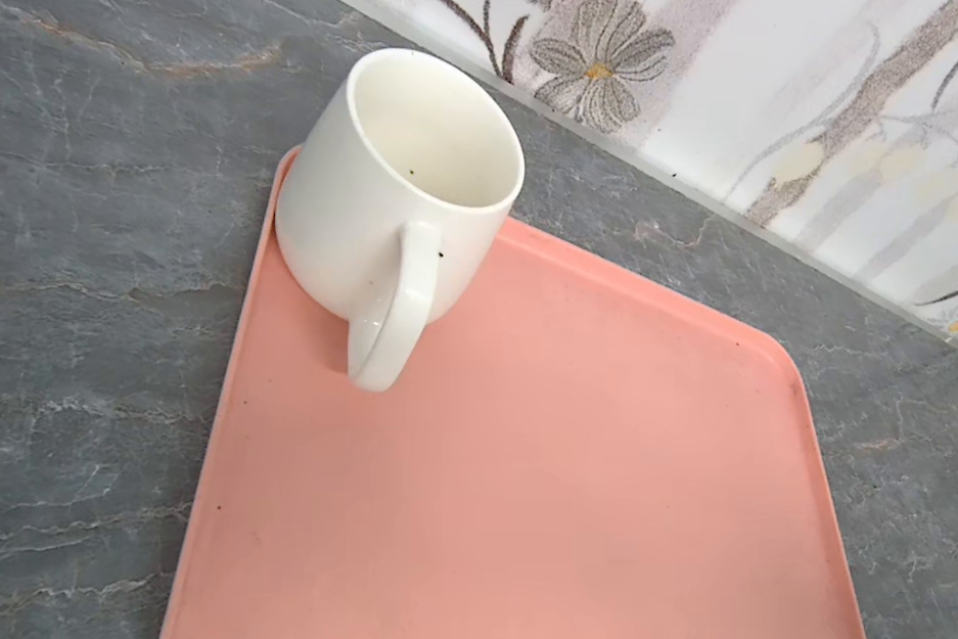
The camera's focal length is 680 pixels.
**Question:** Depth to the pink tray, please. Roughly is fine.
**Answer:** 314 millimetres

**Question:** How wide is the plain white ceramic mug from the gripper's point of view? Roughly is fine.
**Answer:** 85 millimetres

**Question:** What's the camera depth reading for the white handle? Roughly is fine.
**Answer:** 263 millimetres

